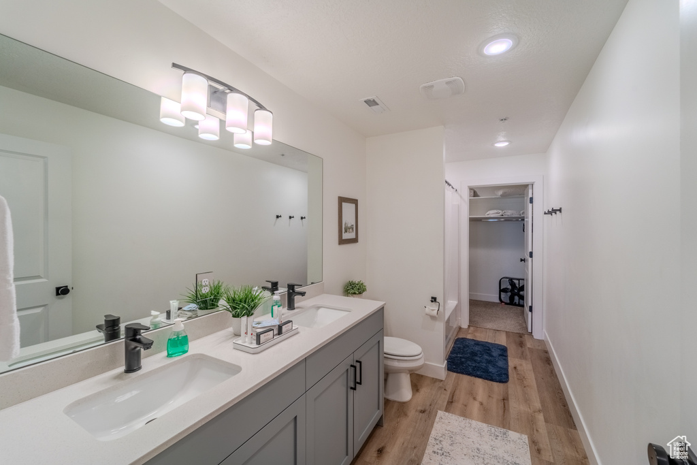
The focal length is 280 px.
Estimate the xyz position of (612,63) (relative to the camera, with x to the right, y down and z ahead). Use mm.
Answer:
(1284, -822, 1381)

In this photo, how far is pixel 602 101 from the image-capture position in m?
1.50

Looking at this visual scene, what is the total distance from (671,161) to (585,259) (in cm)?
110

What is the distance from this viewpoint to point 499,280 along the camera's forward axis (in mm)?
5230

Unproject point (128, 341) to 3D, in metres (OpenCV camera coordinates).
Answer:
(-0.82, 0.40, 1.05)

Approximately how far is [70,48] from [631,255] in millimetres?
2272

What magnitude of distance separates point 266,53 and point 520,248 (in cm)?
517

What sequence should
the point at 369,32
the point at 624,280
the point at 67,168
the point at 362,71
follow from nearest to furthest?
the point at 67,168
the point at 624,280
the point at 369,32
the point at 362,71

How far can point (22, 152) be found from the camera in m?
0.90

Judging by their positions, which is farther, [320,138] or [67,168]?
[320,138]

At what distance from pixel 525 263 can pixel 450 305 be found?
1.80 meters

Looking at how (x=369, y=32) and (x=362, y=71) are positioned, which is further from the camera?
(x=362, y=71)

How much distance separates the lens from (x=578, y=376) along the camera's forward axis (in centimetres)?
195

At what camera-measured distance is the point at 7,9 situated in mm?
874

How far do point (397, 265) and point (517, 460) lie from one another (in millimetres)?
1664

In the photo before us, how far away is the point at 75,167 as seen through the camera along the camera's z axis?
1030 millimetres

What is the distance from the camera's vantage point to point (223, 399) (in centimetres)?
88

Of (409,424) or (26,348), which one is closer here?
(26,348)

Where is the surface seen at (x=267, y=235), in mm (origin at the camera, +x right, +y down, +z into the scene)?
(-533, 22, 1872)

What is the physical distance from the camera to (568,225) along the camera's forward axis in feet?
7.36

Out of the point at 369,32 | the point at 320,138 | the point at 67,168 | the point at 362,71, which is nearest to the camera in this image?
the point at 67,168

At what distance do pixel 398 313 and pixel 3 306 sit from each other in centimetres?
267

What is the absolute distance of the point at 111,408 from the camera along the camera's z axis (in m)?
0.94
